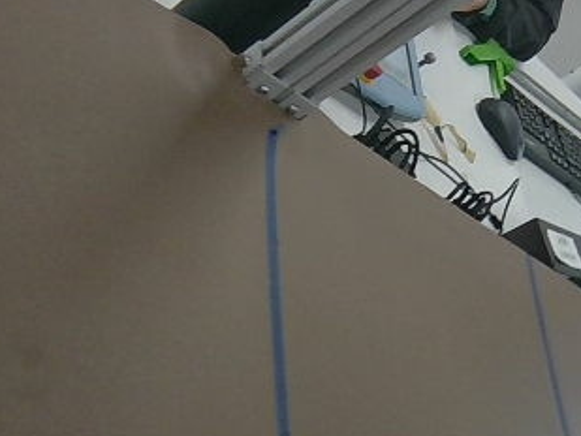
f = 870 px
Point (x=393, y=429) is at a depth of 56.6 cm.
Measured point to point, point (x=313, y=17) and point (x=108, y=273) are 24.5 cm apart.
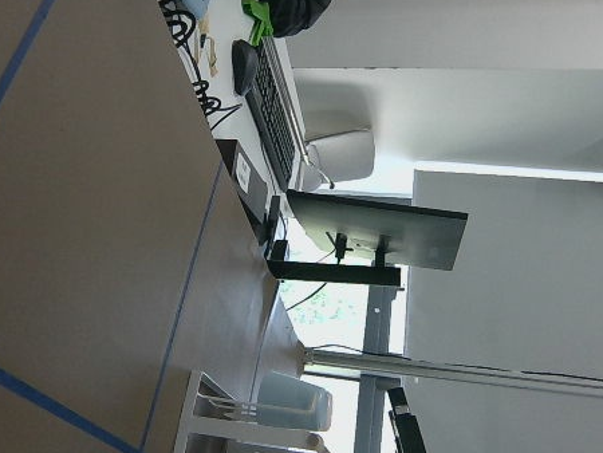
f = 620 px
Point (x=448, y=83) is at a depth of 242.0 cm.
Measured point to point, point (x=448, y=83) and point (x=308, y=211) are 145.5 cm apart.
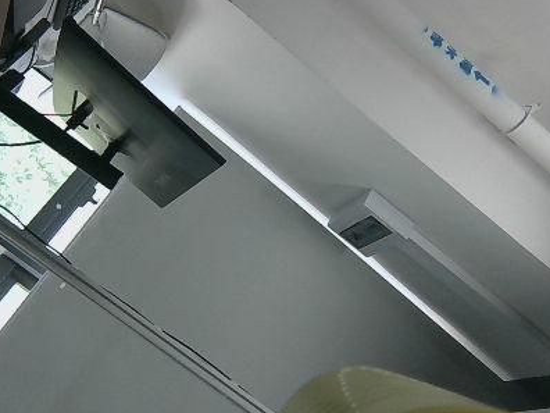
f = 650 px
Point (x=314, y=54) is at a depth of 237.0 cm.
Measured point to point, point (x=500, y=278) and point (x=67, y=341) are 176.7 cm apart.
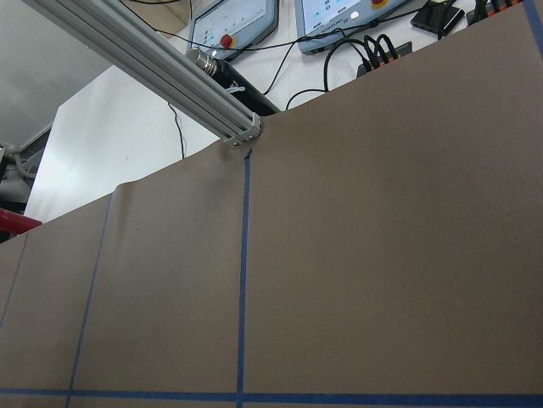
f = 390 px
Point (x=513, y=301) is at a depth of 33.9 cm.
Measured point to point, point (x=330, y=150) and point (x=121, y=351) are 46.8 cm apart.
